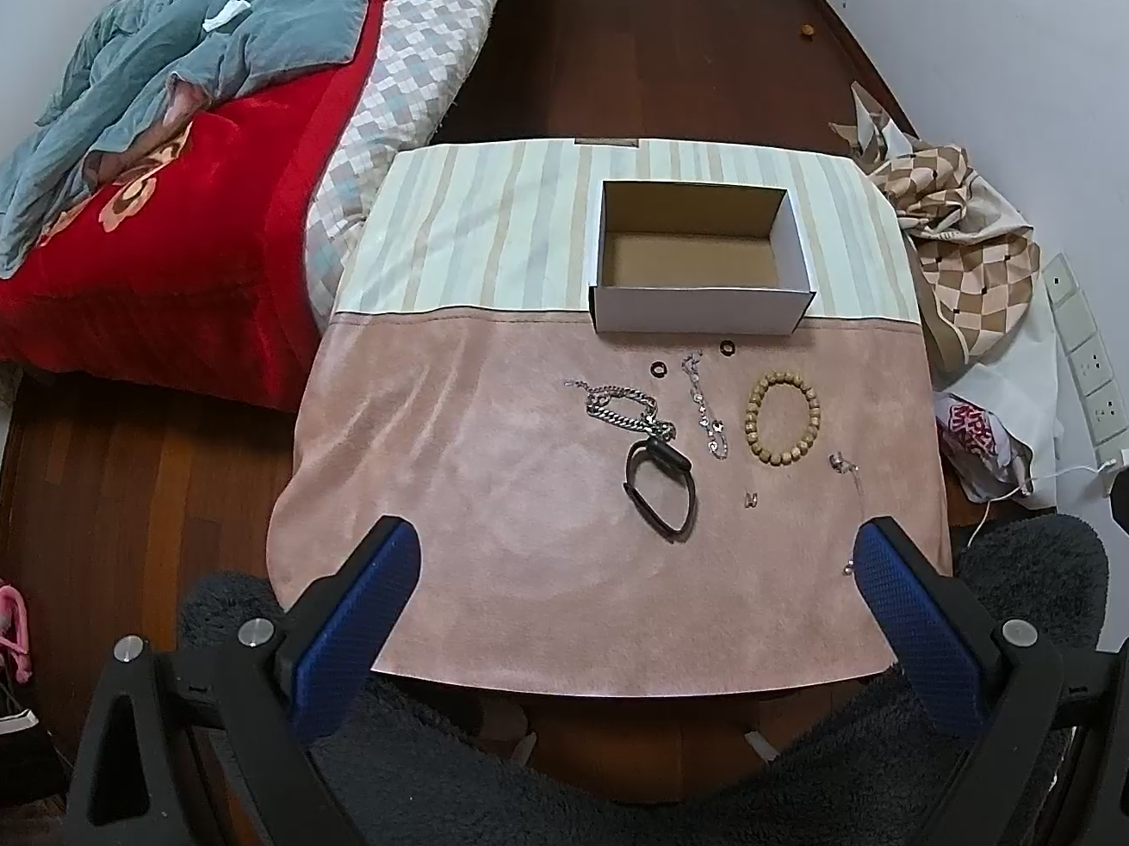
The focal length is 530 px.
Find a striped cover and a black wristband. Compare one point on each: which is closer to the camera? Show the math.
Striped cover: pixel (493, 225), depth: about 51.2 cm
Black wristband: pixel (674, 463), depth: about 40.7 cm
Comparison: 40.7 < 51.2
Closer: black wristband
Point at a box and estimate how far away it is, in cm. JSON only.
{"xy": [689, 256], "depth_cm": 50.1}
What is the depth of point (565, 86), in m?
1.329
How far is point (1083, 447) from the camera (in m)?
0.675
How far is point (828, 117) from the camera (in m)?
1.320
